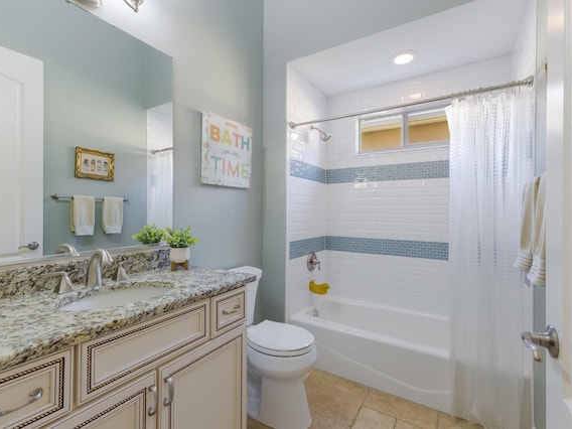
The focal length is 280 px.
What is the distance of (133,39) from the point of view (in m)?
1.47

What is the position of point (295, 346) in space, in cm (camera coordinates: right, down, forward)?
(6, 75, 161)

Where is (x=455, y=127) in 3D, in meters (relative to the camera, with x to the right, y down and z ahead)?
(1.11, -0.57, 1.86)

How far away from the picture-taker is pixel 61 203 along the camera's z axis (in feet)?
3.96

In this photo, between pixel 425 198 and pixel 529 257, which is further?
pixel 425 198

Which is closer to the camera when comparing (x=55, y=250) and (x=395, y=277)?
(x=55, y=250)

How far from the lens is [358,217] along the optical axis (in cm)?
277

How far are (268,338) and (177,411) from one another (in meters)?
0.75

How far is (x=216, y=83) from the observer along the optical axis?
194 centimetres

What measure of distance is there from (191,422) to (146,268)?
0.76 m

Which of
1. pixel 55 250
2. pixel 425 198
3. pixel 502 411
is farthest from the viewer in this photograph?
pixel 425 198

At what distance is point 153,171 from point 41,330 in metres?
0.98

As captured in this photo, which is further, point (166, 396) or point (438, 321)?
point (438, 321)

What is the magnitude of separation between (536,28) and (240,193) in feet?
6.31

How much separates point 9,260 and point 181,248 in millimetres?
662

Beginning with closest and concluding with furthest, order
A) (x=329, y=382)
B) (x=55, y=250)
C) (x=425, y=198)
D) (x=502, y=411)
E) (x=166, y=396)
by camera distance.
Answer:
(x=166, y=396) < (x=55, y=250) < (x=502, y=411) < (x=329, y=382) < (x=425, y=198)

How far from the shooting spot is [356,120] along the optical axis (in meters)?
2.79

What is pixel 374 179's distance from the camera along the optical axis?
8.82 ft

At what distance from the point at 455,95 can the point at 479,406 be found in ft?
6.12

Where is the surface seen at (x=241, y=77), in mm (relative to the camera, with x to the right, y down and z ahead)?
(-341, -1048, 2164)

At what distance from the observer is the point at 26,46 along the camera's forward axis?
111 cm

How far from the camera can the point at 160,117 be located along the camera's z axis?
1589 millimetres

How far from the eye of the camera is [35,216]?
3.74 ft
